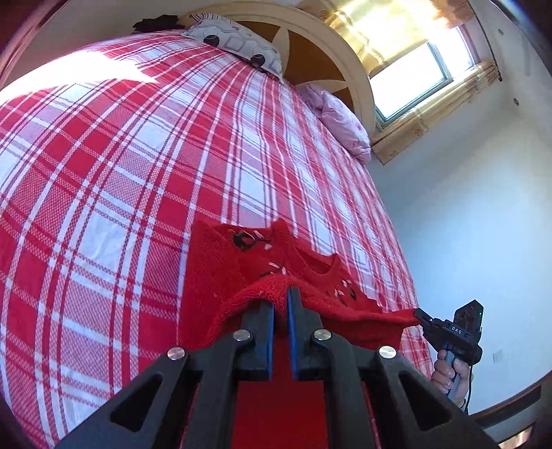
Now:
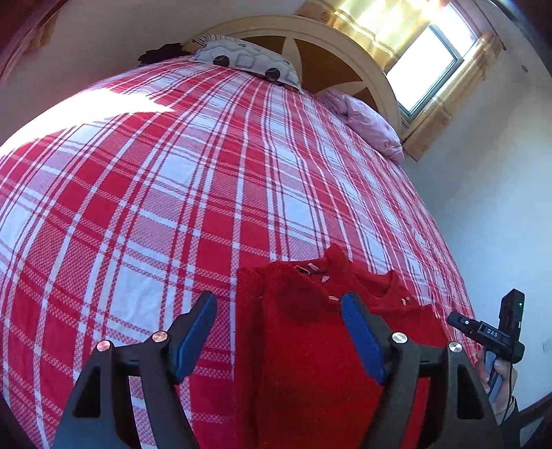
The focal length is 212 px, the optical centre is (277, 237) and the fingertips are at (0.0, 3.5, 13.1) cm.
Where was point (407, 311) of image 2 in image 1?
[347, 294]
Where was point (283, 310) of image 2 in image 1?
[226, 267]
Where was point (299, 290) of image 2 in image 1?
[242, 252]
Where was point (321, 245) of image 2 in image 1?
[269, 218]
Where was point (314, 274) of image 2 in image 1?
[258, 240]
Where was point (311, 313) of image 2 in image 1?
[251, 274]
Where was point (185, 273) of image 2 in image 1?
[146, 223]
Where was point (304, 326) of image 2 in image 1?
[243, 281]
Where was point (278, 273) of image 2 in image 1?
[225, 234]
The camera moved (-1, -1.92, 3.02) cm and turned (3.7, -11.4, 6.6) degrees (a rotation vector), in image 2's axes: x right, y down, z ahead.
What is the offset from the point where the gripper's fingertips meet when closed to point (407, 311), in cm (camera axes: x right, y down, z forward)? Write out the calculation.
Match in image 1: (347, 294)
Lens distortion: too large to triangulate
Estimated depth ≈ 27.1 cm
Right of the camera ≈ 20.4 cm
Down from the camera ≈ 11.6 cm
From the fingertips = (right, down, depth) - fingertips = (20.4, 11.6, 27.1) - (0.0, 3.5, 13.1) = (20.4, 8.1, 14.0) cm
Would closing now pinch that exact spot? no
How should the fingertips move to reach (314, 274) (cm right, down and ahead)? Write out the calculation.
Match in image 1: (258, 240)
Lens distortion: small
Without the rotation = (258, 240) rotated by (-3.7, 11.4, -6.6) degrees = (302, 253)
Parallax in y = 253 - 274 = -21 px
Pixels from centre = 253 - 237 = 16 px
Depth = (focal length * move down - pixels from centre * move ahead) / parallax = (212 * (-1.92) - 16 * 3.02) / (-21) = (-407.04 - 48.32) / (-21) = -455.36 / (-21) = 21.7 cm
Right of the camera ≈ 3.9 cm
Down from the camera ≈ 3.9 cm
From the fingertips = (right, down, depth) - fingertips = (3.9, 3.9, 21.7) - (0.0, 3.5, 13.1) = (3.9, 0.4, 8.6) cm
Would closing now pinch that exact spot? no
